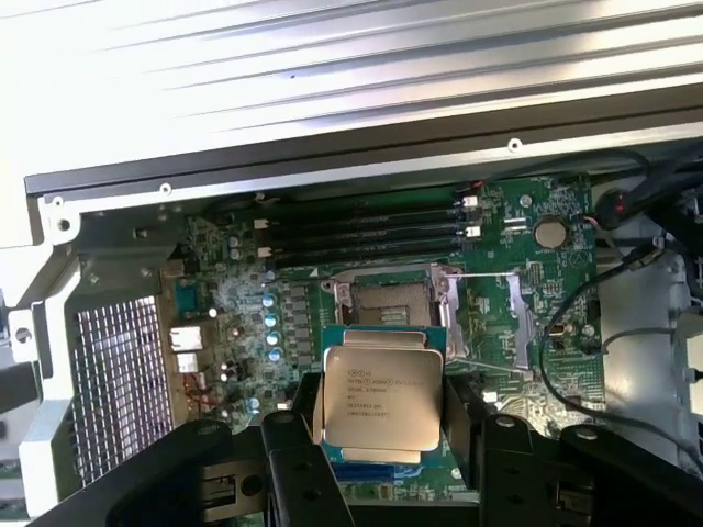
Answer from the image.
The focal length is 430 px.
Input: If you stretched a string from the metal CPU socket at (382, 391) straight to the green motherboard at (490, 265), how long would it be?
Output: 19.3 cm.
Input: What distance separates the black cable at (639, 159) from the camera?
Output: 20.9 cm.
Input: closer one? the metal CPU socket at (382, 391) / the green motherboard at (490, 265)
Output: The metal CPU socket.
